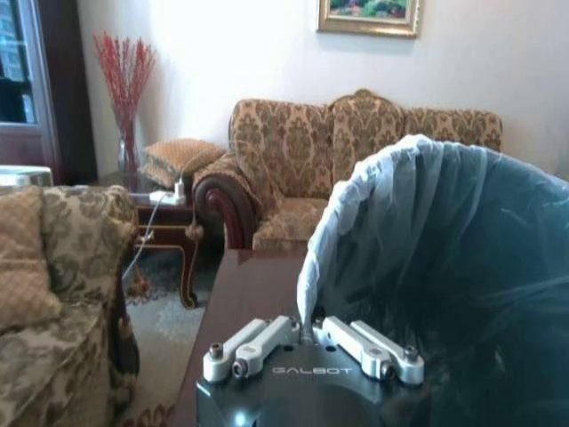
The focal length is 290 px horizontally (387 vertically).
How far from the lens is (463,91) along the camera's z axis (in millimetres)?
2354

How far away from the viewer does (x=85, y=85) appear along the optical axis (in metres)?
2.17

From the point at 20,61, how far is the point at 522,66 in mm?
3658

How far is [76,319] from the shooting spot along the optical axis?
866 millimetres

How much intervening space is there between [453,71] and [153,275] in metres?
2.60

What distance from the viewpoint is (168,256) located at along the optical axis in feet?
7.23

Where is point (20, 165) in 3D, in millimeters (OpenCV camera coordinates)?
(-1811, -248, 1922)

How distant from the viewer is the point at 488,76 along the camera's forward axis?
7.681ft

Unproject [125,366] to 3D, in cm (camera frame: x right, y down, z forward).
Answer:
(-65.3, 45.2, 114.1)

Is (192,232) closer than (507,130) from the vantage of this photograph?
Yes

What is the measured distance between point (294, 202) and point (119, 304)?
113.1 centimetres

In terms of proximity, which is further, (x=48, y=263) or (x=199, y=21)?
(x=199, y=21)

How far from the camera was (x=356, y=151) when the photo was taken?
6.862 ft

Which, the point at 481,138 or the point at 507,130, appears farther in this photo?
the point at 507,130

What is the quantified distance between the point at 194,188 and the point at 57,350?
0.86 m

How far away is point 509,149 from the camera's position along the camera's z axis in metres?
2.42

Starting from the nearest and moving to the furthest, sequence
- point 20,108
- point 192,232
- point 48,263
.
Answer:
point 48,263 → point 192,232 → point 20,108

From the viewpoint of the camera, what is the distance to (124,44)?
211.9 centimetres

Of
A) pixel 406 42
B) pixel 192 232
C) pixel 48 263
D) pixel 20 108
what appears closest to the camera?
pixel 48 263

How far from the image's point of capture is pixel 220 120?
2315mm

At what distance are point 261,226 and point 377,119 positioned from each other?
3.603 ft

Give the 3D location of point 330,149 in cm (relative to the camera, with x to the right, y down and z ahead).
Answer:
(30.0, -36.4, 210.6)

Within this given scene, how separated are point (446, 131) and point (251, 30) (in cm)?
157.2
